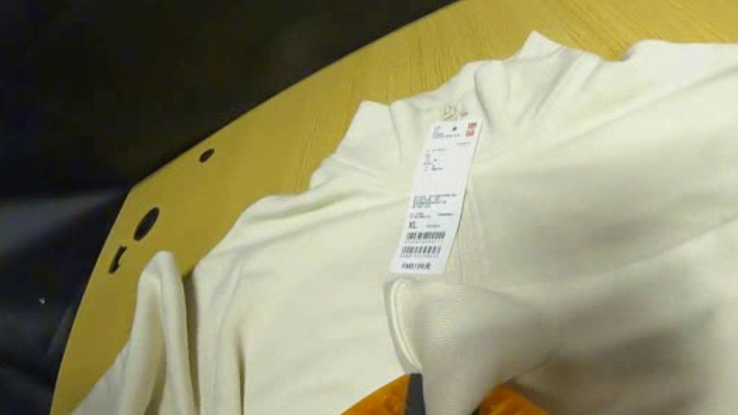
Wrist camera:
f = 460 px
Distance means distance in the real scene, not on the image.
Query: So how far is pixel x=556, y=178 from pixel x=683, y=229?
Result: 7.6 cm
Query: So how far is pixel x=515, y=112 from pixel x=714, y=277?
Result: 16.7 cm
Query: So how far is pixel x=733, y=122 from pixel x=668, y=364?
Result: 14.1 cm
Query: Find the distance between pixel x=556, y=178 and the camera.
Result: 21.9 cm
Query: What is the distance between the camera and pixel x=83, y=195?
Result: 63.0 cm
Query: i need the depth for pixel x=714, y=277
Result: 13.3 cm
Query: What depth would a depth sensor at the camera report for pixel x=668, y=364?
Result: 12.4 cm
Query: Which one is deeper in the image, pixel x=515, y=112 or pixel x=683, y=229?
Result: pixel x=515, y=112
